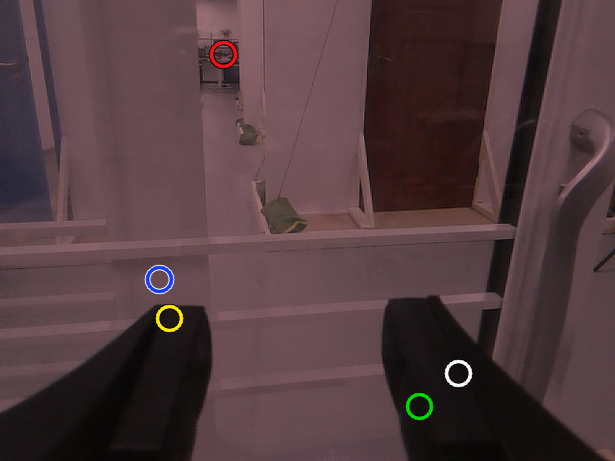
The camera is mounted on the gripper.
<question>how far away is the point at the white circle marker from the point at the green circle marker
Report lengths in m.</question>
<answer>0.010 m</answer>
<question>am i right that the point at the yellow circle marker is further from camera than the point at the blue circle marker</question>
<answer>No</answer>
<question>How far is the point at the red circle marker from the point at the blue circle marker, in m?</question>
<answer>0.199 m</answer>
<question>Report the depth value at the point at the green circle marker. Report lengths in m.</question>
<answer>0.084 m</answer>
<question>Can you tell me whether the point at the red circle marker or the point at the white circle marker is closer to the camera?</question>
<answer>The point at the white circle marker</answer>
